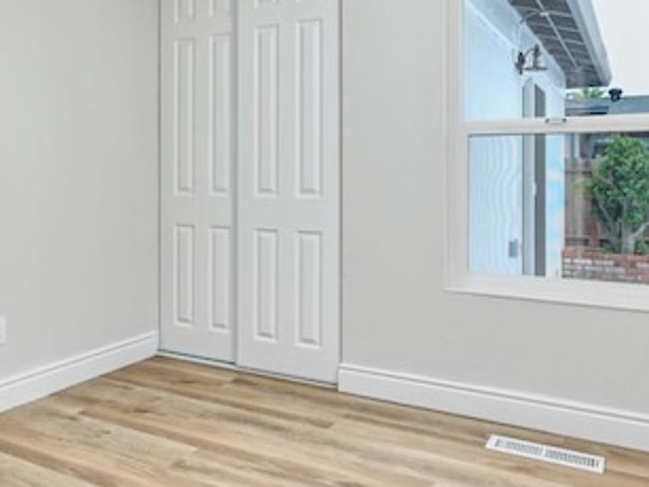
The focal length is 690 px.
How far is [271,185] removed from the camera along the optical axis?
12.2 feet

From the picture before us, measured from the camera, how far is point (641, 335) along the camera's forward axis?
9.96ft

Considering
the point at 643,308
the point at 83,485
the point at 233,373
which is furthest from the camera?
the point at 233,373

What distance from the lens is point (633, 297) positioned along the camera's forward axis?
311 cm

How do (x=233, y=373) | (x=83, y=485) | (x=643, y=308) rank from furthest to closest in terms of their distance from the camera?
(x=233, y=373)
(x=643, y=308)
(x=83, y=485)

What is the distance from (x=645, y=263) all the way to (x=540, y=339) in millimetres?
519

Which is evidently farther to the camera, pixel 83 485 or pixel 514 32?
pixel 514 32

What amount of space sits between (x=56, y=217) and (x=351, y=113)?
1.58 metres

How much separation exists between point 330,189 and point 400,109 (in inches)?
21.1

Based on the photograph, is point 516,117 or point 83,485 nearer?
point 83,485

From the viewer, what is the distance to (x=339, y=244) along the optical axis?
357cm

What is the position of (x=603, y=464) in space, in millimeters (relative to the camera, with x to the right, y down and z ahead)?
(1012, 810, 2911)

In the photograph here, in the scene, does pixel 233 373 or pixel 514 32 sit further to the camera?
pixel 233 373

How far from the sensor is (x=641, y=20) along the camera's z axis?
118 inches

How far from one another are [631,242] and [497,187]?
1.87 ft

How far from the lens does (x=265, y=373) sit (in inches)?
152

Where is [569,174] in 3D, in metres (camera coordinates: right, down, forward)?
(1.04, -0.31, 3.19)

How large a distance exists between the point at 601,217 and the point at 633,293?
33 cm

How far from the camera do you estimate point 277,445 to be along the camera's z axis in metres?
2.90

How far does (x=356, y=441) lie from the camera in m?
2.99

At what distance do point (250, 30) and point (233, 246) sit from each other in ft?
3.98

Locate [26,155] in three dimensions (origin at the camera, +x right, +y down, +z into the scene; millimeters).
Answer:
(-1429, -414, 3083)

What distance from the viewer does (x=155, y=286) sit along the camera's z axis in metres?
4.11
